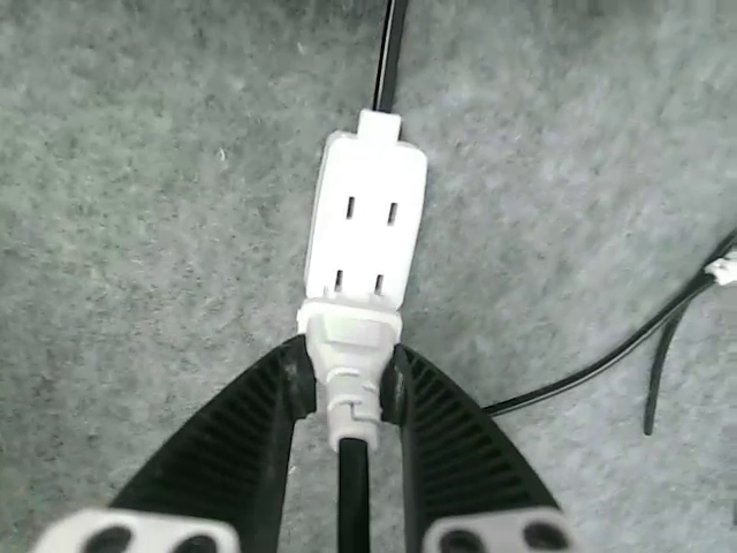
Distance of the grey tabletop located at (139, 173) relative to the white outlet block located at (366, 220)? 6.7 centimetres
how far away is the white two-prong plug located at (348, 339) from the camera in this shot 13.2 centimetres
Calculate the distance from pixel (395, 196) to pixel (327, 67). 4.1 centimetres
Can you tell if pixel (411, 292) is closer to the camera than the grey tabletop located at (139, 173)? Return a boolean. false
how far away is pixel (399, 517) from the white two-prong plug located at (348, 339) 12.5 centimetres
